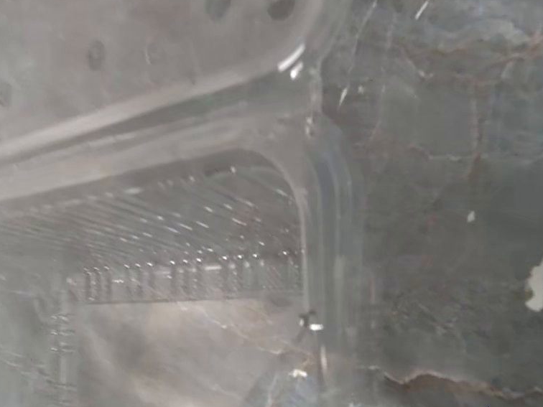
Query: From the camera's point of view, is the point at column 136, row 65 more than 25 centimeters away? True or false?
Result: False
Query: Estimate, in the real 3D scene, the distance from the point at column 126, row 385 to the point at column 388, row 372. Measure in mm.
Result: 102 millimeters
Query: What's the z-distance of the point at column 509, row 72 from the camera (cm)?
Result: 11.3 centimeters
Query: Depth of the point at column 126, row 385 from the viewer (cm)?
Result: 17.7 centimeters
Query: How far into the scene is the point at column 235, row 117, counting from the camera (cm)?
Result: 15.8 centimeters
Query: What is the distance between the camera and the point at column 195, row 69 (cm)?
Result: 16.8 centimeters
